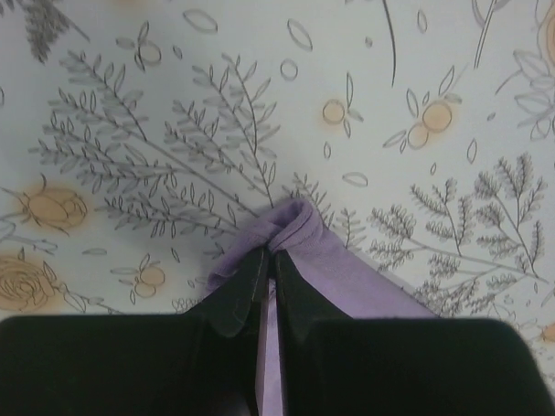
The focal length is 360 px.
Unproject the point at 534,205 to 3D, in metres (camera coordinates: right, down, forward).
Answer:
(0.121, -0.001, 0.168)

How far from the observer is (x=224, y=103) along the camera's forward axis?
123mm

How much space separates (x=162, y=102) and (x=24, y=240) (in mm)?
74

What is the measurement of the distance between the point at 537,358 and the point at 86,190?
27.1cm

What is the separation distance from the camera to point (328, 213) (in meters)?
0.149

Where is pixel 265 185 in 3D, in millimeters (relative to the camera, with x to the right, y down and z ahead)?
(-5, -9, 139)

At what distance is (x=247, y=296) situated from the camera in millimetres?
90

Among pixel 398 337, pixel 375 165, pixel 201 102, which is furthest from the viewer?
pixel 375 165

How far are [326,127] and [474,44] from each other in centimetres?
6.0

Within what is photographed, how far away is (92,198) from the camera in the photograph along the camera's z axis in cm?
12.8

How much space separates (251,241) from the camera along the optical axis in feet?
0.479

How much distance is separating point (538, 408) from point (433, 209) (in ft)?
0.456

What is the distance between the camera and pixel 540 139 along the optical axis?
0.153 metres

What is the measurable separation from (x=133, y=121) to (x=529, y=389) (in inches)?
4.80

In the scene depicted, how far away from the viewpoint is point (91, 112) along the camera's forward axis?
4.57 inches

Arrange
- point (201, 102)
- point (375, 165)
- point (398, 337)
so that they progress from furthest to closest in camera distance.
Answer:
1. point (375, 165)
2. point (201, 102)
3. point (398, 337)

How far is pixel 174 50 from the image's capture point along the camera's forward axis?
11.3cm

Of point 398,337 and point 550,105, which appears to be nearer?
point 398,337

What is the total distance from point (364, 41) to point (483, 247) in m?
0.116

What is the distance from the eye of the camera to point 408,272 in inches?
6.76

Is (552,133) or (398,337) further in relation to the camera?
(552,133)

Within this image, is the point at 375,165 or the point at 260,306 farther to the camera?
the point at 375,165

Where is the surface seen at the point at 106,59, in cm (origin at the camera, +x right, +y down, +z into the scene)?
(-5.3, -4.6, 11.0)
